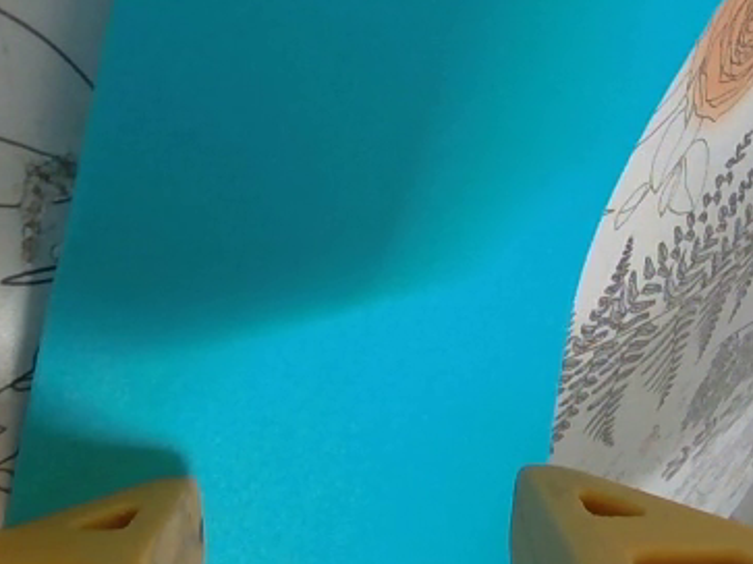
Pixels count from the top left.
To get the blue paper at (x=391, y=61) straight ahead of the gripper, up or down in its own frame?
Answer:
Up
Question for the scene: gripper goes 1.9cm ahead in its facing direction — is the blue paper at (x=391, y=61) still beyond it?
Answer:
No
